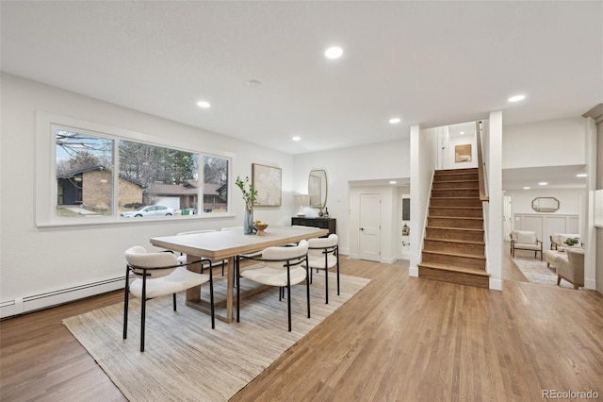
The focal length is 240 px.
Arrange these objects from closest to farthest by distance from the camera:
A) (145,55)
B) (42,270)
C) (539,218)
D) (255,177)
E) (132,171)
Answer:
(145,55), (42,270), (132,171), (255,177), (539,218)

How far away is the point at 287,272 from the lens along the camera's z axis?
2406mm

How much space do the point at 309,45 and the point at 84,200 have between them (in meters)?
3.43

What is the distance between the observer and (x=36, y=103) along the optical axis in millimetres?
2754

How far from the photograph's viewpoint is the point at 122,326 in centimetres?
238

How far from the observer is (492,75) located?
2.54 meters

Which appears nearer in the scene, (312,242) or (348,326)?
(348,326)

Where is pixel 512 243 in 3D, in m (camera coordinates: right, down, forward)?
(7.15, 1.46, 8.14)

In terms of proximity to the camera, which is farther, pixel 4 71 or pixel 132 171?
pixel 132 171

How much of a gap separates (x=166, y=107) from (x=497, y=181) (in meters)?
5.03

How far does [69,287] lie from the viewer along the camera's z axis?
297cm

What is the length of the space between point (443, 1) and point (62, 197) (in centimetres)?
439

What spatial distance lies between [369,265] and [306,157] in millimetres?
3284

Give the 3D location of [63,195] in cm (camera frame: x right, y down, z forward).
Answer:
(-299, -7, 301)

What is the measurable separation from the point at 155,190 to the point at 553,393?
494 centimetres

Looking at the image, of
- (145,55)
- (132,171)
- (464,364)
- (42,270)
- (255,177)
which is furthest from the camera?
(255,177)

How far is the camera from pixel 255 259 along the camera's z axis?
250 cm

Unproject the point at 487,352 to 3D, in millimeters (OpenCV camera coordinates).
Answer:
(1586, 1289, 2043)

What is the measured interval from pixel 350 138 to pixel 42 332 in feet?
17.1

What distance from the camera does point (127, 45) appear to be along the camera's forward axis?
2111 mm

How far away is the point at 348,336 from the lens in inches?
90.5

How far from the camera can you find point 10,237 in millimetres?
2600

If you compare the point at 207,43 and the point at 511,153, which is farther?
the point at 511,153
